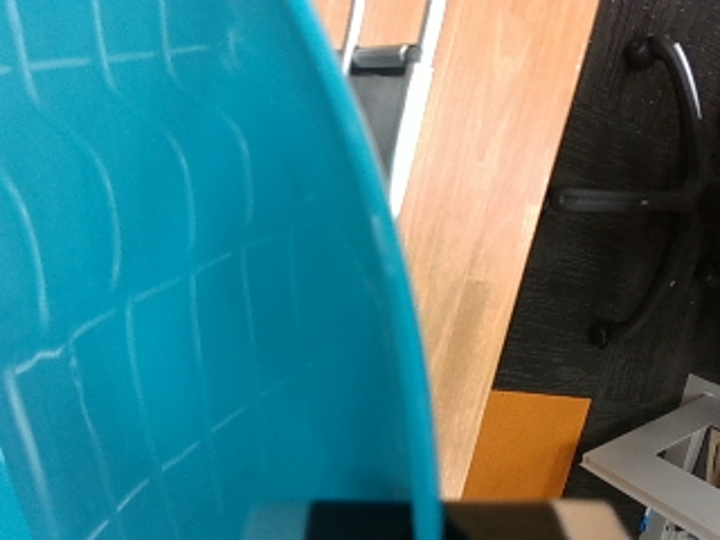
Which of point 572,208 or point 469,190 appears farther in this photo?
point 572,208

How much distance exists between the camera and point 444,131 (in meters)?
0.324

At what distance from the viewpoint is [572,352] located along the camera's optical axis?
1514 mm

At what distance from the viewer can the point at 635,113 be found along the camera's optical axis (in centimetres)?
142.5

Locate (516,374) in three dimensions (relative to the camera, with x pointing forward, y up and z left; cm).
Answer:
(144.7, -22.1, -30.4)

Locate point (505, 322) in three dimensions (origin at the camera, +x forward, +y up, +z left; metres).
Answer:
(0.372, -0.029, -0.072)

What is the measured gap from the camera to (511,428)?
1470 millimetres

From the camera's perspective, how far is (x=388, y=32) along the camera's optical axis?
0.297 m

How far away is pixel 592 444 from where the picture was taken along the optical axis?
5.309ft

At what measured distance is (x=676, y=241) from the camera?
1409 mm

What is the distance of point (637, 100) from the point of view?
1417mm

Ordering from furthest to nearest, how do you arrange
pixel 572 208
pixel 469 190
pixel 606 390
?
pixel 606 390 → pixel 572 208 → pixel 469 190

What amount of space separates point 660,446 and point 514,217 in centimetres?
142.3

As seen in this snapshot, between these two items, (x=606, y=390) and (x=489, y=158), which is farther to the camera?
(x=606, y=390)

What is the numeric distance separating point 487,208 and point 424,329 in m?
0.069

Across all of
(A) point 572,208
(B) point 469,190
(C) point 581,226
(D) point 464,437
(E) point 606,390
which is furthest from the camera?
(E) point 606,390

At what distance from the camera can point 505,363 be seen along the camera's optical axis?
1.424m

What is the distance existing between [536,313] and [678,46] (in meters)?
0.575

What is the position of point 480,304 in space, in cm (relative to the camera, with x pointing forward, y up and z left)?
(36.0, -1.9, -5.7)

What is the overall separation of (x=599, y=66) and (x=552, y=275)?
419mm

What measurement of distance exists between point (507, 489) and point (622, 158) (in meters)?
0.746

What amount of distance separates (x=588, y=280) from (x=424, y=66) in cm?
138.7

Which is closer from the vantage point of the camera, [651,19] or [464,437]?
[464,437]
